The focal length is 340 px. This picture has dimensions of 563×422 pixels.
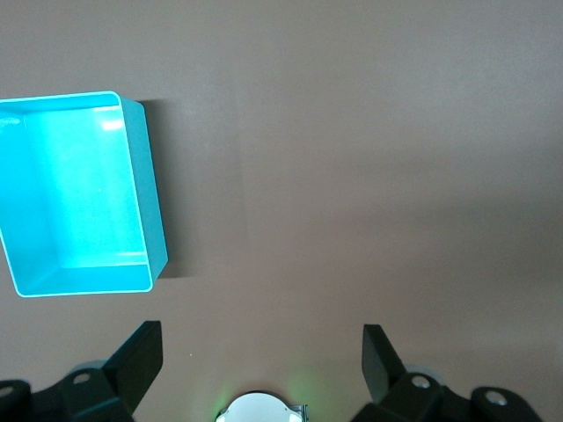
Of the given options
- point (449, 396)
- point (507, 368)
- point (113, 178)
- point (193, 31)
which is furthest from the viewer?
point (507, 368)

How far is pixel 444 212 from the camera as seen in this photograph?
62.2 cm

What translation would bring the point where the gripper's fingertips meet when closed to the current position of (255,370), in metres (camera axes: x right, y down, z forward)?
(-0.051, 0.268, 0.556)

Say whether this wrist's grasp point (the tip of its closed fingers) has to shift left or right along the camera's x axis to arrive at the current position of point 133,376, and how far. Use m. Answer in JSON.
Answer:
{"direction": "left", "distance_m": 0.045}

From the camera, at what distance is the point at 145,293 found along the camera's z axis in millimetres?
684

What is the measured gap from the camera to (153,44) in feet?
1.857

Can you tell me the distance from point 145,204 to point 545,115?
2.292 ft

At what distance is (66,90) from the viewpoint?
1.932 ft

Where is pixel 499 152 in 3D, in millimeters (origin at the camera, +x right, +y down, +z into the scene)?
(377, -109, 593)

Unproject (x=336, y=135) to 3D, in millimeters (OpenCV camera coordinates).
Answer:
(91, -138, 594)

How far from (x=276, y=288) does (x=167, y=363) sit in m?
0.295

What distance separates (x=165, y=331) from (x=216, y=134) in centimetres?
41.5

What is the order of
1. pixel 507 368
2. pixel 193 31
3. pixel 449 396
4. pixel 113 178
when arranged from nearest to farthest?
pixel 449 396 → pixel 193 31 → pixel 113 178 → pixel 507 368

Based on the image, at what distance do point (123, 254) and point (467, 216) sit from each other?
2.155 feet

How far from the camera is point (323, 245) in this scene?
64.6cm

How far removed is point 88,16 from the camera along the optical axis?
558 mm

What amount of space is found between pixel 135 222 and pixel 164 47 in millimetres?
317

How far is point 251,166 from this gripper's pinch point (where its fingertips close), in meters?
0.475

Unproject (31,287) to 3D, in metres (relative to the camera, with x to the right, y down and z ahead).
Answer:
(-0.455, 0.130, 0.607)

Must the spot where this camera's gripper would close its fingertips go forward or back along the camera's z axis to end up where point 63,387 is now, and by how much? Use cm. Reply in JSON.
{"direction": "back", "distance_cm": 6.3}

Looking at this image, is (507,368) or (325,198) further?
(507,368)

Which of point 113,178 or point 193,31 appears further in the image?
point 113,178

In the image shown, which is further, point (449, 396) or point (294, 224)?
point (294, 224)

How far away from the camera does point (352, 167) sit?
23.90 inches

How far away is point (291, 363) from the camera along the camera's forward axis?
713 mm

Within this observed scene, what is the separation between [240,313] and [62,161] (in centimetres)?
44.1

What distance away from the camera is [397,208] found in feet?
2.046
